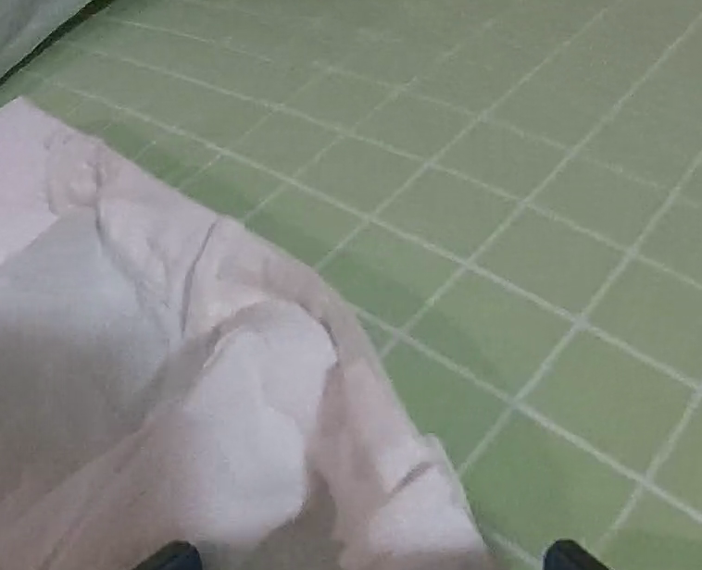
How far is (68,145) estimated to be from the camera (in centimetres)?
31.3

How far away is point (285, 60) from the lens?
1.193 ft

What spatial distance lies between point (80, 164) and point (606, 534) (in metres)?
0.267

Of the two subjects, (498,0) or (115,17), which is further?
(115,17)

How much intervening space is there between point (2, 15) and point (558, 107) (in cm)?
37.4

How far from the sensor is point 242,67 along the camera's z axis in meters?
0.370

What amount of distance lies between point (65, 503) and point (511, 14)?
32.2cm

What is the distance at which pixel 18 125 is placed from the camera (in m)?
0.332

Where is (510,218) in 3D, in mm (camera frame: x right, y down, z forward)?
(59, -25, 251)

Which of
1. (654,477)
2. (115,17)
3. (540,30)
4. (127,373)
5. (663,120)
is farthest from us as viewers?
(115,17)

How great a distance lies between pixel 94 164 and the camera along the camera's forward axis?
0.975 feet

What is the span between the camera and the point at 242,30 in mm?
401

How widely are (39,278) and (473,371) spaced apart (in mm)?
180

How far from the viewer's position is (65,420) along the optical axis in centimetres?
22.2

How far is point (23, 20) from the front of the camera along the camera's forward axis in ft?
1.418

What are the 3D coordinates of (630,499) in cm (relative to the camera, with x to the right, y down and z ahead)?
(7.7, 5.7, 17.1)

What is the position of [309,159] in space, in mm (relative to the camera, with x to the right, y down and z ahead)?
(-18, -55, 299)

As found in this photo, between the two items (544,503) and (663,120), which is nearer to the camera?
(544,503)

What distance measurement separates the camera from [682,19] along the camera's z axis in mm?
326

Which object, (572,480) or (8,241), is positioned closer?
(572,480)

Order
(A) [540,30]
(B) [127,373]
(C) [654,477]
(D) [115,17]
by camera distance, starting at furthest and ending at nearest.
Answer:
(D) [115,17], (A) [540,30], (B) [127,373], (C) [654,477]

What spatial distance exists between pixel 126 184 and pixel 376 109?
0.385 ft

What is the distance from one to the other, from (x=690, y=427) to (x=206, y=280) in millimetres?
162
